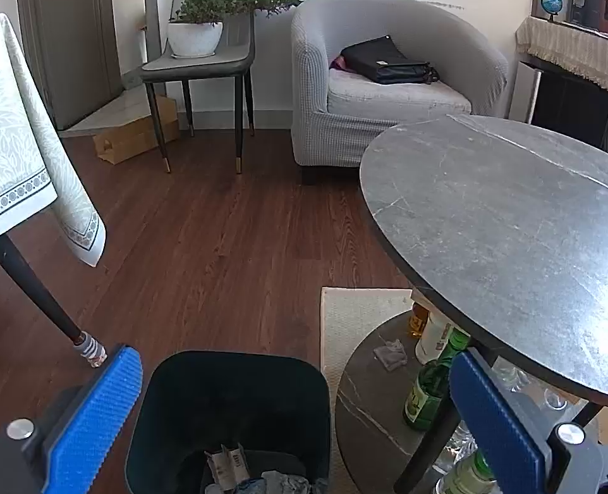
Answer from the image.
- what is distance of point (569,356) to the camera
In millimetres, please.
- approximately 185 mm
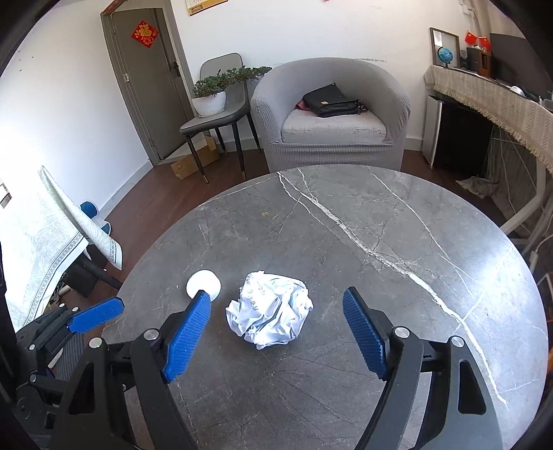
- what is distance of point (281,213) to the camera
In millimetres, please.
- approximately 235 mm
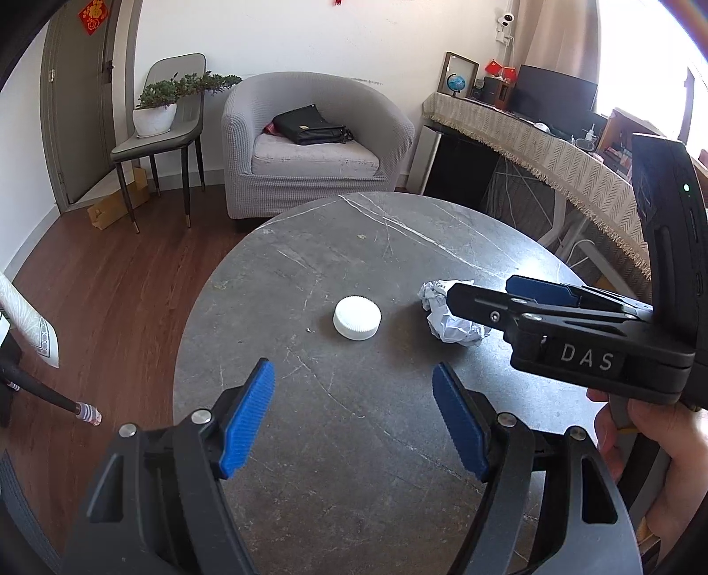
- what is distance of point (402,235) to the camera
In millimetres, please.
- approximately 277 mm
